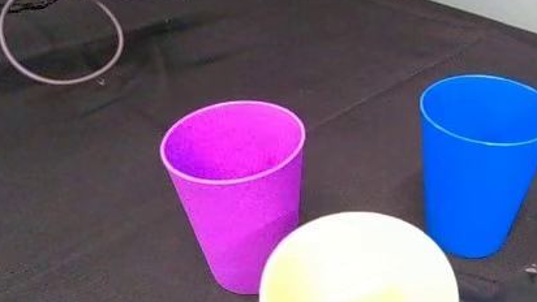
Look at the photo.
**Question:** How wide is the purple cup at pixel <231, 155> where the fingers would close on it? (Unit: cm) Return JSON.
**Answer:** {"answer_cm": 5.3}

**Question:** Quick question, how long is the purple cup at pixel <231, 155>? (Unit: cm) Return JSON.
**Answer:** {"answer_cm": 9.2}

**Question:** Which is nearer in depth, the blue cup at pixel <489, 128> or the yellow-green cup at pixel <359, 294>? Return JSON.
**Answer:** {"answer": "yellow-green cup"}

